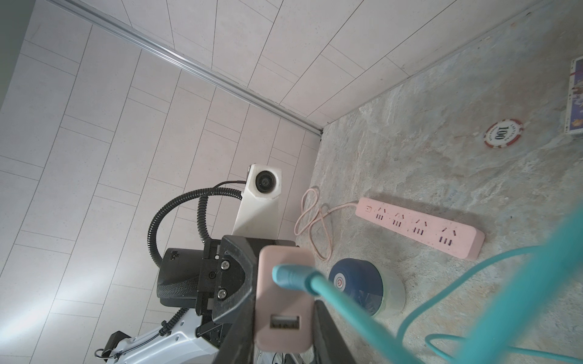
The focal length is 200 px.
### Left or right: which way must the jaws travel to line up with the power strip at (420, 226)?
right

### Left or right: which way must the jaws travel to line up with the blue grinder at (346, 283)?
right

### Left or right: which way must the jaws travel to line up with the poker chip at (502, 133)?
right

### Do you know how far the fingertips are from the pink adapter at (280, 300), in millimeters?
roughly 14 mm

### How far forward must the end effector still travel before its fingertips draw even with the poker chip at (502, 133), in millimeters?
roughly 241 mm

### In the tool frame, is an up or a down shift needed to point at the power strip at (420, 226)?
down

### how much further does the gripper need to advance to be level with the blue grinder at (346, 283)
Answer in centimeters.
roughly 17.8 cm

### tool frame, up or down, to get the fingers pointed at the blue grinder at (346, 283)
down

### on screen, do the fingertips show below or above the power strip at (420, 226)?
below

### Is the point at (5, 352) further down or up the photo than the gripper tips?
down

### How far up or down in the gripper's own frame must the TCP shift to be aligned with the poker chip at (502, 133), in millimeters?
up 29 mm

